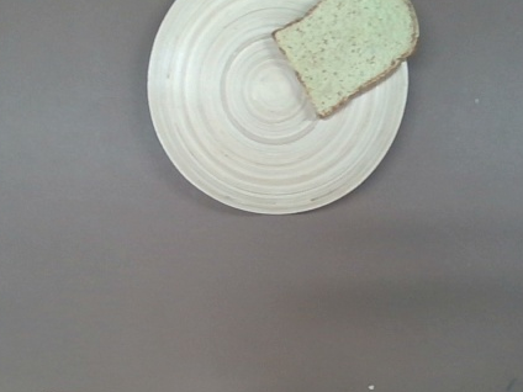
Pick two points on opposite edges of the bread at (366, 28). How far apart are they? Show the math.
Physical size ≈ 14.2 cm
Opposite edges: (297, 75), (408, 0)
Apparent size = √((408 − 297)² + (75 − 0)²) = 134 px
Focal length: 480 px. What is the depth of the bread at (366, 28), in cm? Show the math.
Distance = focal length × physical size ÷ apparent size = 480 × 14.2 ÷ 134 = 50.9 cm
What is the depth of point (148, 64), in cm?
59.8
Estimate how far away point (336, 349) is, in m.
0.64
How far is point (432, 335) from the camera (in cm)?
63.3
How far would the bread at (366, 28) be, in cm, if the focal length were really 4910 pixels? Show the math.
Distance = focal length × physical size ÷ apparent size = 4910 × 14.2 ÷ 134 = 520.3 cm
